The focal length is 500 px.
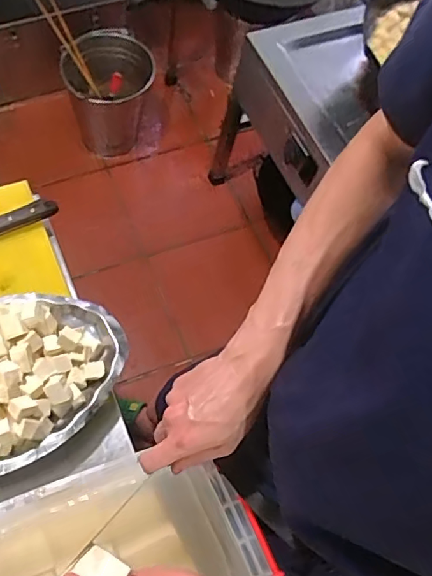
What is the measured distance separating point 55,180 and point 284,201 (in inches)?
32.83

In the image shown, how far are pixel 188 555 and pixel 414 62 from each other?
517mm

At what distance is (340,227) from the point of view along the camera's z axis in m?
0.476

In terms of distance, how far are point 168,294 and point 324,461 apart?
5.040 ft

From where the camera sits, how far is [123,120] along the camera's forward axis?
6.295 ft

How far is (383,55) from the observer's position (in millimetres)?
1398

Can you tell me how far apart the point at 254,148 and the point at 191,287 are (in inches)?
20.56

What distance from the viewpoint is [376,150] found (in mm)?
475

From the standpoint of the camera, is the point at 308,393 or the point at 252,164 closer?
the point at 308,393

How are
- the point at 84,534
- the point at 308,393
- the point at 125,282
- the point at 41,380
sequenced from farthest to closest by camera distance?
the point at 125,282
the point at 41,380
the point at 84,534
the point at 308,393

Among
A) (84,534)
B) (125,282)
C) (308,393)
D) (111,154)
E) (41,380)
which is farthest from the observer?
(111,154)

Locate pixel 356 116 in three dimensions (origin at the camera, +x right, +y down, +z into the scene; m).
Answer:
(0.339, -0.423, 1.455)

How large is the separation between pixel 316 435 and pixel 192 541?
1.001 ft

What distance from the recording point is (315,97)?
1531mm

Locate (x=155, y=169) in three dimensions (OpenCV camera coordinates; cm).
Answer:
(-24.7, -42.1, 192.9)

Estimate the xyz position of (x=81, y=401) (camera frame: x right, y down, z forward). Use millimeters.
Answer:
(-186, 157, 648)

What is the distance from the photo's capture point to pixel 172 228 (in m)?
1.854

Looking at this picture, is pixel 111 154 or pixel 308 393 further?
pixel 111 154

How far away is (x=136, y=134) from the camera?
2.010 m

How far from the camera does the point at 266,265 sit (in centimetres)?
194.9

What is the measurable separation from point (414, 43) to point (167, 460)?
372mm

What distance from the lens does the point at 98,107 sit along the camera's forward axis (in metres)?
1.786
